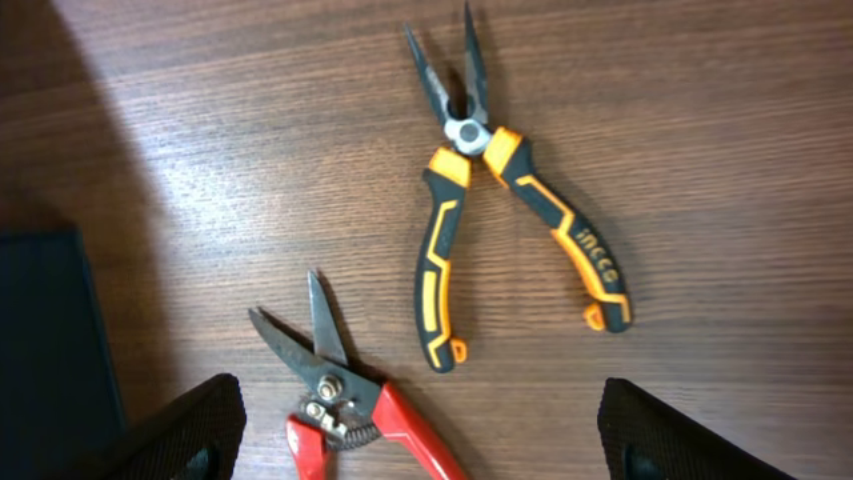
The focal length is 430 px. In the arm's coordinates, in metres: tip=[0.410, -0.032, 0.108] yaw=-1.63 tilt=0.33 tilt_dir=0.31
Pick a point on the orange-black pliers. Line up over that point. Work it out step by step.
Orange-black pliers: at (541, 202)
Where the gripper would land: (451, 288)
Offset right in the picture ≈ 0.038 m
Offset up in the picture ≈ 0.039 m
Picture right, in the arm's axes = (cos(yaw), sin(yaw)) = (cos(-1.63), sin(-1.63)) = (-0.059, -0.998)
Picture up, in the arm's axes = (-sin(yaw), cos(yaw)) = (0.998, -0.059)
Move = offset right * picture right + offset up * picture up = 0.038 * (-0.059, -0.998) + 0.039 * (0.998, -0.059) = (0.037, -0.040) m
Goal = tip + move = (0.410, -0.032) + (0.037, -0.040) = (0.447, -0.072) m
Distance to move = sqrt(0.037^2 + (-0.040)^2) = 0.054 m
Lined up before moving (within 0.02 m)? 0.054 >= 0.02, so no
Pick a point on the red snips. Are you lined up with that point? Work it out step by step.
Red snips: at (355, 392)
Where the gripper would land: (451, 288)
Offset right in the picture ≈ -0.049 m
Offset up in the picture ≈ -0.057 m
Picture right, in the arm's axes = (cos(yaw), sin(yaw)) = (cos(-1.63), sin(-1.63)) = (-0.059, -0.998)
Picture up, in the arm's axes = (-sin(yaw), cos(yaw)) = (0.998, -0.059)
Move = offset right * picture right + offset up * picture up = -0.049 * (-0.059, -0.998) + (-0.057) * (0.998, -0.059) = (-0.054, 0.052) m
Goal = tip + move = (0.410, -0.032) + (-0.054, 0.052) = (0.356, 0.020) m
Distance to move = sqrt((-0.054)^2 + 0.052^2) = 0.075 m
Lined up (within 0.02 m)? 0.075 >= 0.02, so no
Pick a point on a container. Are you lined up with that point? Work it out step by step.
Container: at (39, 348)
Where the gripper would land: (451, 288)
Offset right in the picture ≈ -0.208 m
Offset up in the picture ≈ -0.036 m
Picture right, in the arm's axes = (cos(yaw), sin(yaw)) = (cos(-1.63), sin(-1.63)) = (-0.059, -0.998)
Picture up, in the arm's axes = (-sin(yaw), cos(yaw)) = (0.998, -0.059)
Move = offset right * picture right + offset up * picture up = -0.208 * (-0.059, -0.998) + (-0.036) * (0.998, -0.059) = (-0.024, 0.210) m
Goal = tip + move = (0.410, -0.032) + (-0.024, 0.210) = (0.386, 0.178) m
Distance to move = sqrt((-0.024)^2 + 0.210^2) = 0.211 m
Lined up (within 0.02 m)? 0.211 >= 0.02, so no
